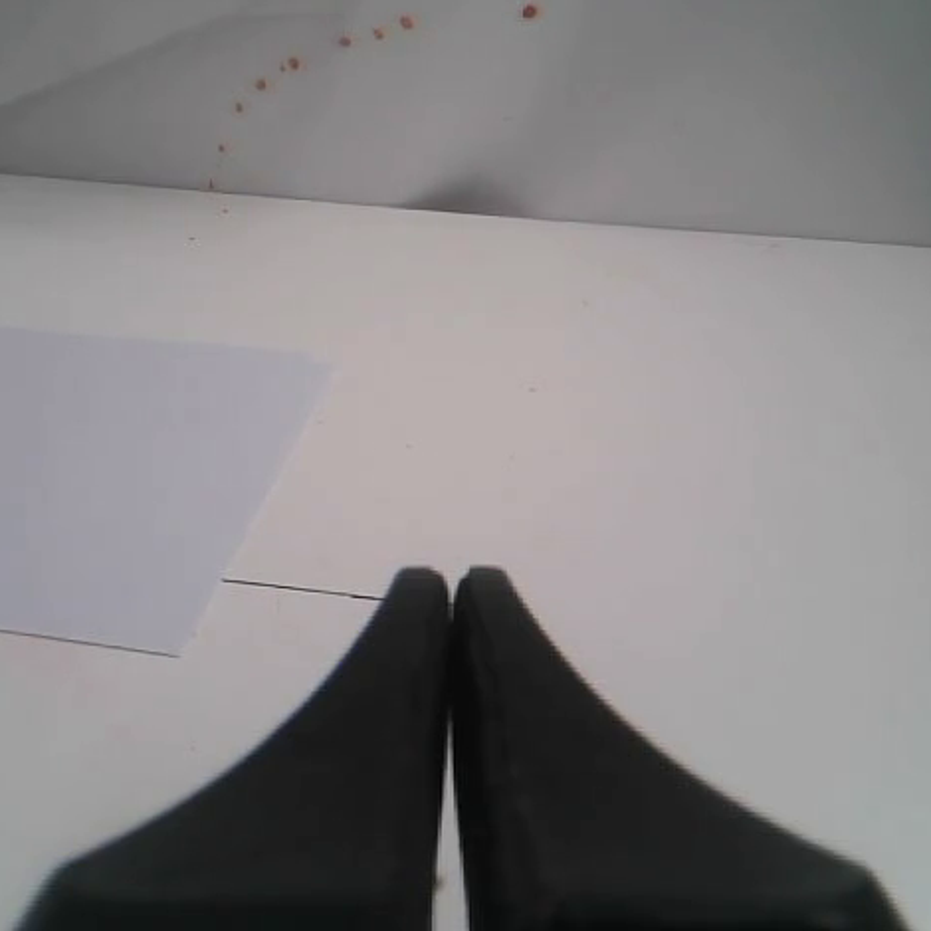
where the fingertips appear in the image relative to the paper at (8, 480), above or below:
Below.
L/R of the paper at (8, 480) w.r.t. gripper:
Left.
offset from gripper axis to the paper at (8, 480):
0.183 metres to the left, 0.102 metres down.
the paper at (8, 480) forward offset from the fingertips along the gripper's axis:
0.290 metres.
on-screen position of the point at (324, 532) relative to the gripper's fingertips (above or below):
Above.
